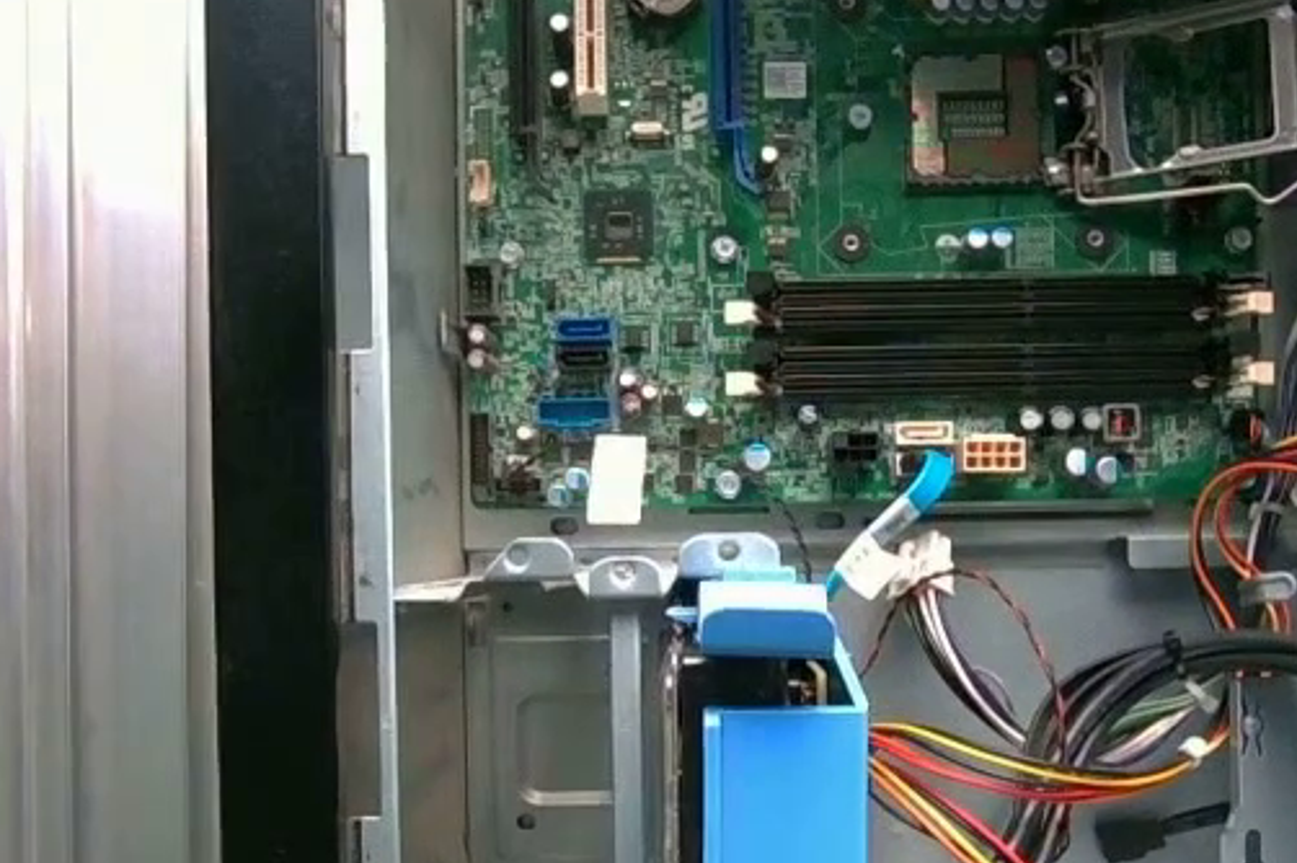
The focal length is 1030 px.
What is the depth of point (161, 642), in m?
0.34
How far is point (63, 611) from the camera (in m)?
0.34
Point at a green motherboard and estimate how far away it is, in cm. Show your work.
Location: (662, 228)
Edges: (463, 214), (1254, 214)
Span in pixels = 1254 − 463 = 791 px
Physical span ≈ 24.1 cm
Distance from the camera = focal length × physical span ÷ span in pixels = 1030 × 24.1 ÷ 791 = 31.4 cm
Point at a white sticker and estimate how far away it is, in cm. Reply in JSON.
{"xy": [621, 456], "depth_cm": 25.8}
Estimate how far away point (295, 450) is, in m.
0.16
